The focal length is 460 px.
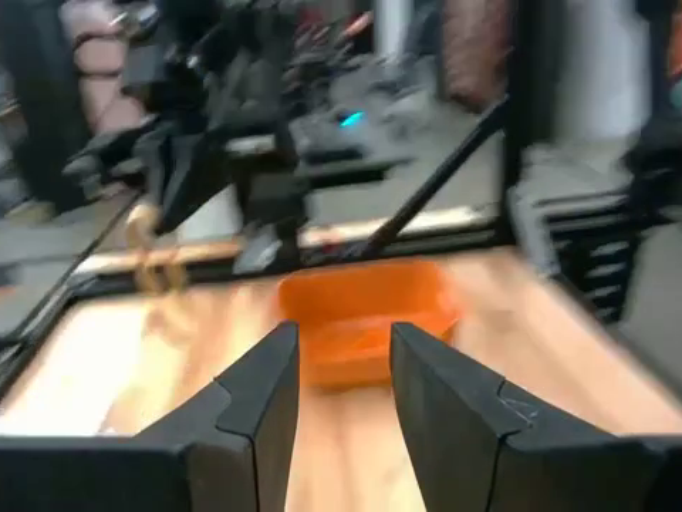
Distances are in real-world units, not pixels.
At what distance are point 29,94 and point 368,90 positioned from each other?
3199mm

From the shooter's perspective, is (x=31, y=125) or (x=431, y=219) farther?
(x=31, y=125)

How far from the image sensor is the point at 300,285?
1.907 ft

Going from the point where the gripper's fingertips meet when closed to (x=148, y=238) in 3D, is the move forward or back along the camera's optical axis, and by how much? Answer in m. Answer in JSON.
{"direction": "forward", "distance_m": 0.246}

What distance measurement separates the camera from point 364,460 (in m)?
0.422

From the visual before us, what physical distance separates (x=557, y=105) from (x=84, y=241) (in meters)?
3.744

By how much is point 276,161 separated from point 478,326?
35.1 centimetres

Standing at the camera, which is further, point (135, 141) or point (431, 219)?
point (431, 219)

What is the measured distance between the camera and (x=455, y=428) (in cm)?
7.2

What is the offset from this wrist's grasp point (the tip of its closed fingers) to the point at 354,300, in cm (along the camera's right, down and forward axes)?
(1.5, 3.8, 48.9)

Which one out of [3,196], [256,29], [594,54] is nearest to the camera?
[256,29]

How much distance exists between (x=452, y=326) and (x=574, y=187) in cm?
296.1

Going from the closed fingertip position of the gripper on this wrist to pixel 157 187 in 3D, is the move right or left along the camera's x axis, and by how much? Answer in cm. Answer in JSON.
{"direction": "left", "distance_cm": 15.1}

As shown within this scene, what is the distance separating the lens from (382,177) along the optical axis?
1.096m

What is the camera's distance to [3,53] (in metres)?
2.882

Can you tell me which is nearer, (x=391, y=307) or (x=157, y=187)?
(x=157, y=187)

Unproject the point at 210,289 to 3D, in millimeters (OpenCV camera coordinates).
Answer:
(-209, 54, 724)

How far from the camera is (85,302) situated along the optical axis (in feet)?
2.334

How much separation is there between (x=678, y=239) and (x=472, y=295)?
2.512 meters

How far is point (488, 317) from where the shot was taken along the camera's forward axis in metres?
0.609

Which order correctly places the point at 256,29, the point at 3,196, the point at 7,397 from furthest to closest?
the point at 3,196, the point at 7,397, the point at 256,29

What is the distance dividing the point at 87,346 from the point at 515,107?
27.32 inches

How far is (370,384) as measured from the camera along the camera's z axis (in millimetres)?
510

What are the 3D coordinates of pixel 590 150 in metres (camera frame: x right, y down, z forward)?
(1.891, -0.807, 3.662)

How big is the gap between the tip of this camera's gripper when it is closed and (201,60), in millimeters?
338

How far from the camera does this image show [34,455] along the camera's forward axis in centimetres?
3.3

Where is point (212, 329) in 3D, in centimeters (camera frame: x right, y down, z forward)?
(-17.9, 10.2, 62.6)
